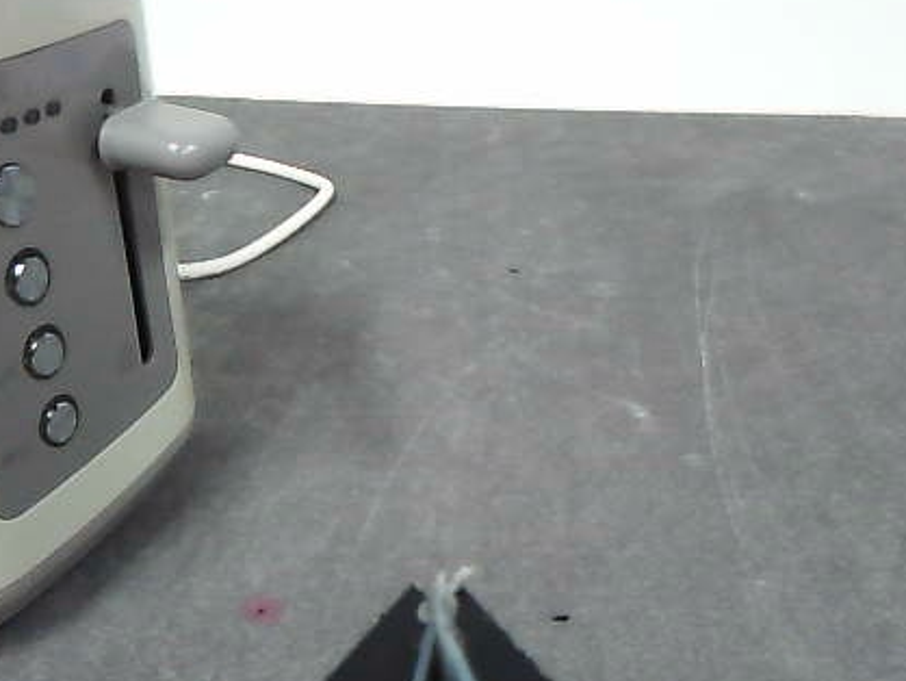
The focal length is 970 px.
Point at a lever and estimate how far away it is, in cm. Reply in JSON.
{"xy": [159, 137], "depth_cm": 24.2}
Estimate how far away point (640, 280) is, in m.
0.48
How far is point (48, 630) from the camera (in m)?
0.28
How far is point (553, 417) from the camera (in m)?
0.38
